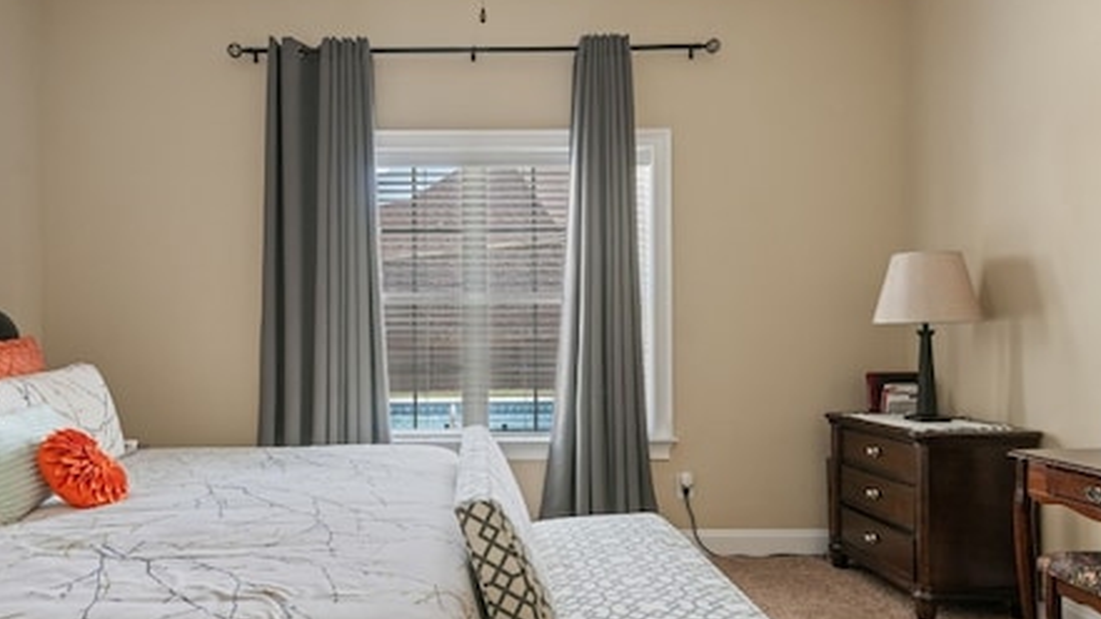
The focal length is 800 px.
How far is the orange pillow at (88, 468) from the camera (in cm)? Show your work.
Opposite edges: (47, 435), (119, 502)
Real size: about 26.9 cm
Size in the image = sqrt((119 - 47)^2 + (502 - 435)^2) = 98 px
Distance from the camera = focal length * real size / size in the image = 800 * 26.9 / 98 = 219.6 cm
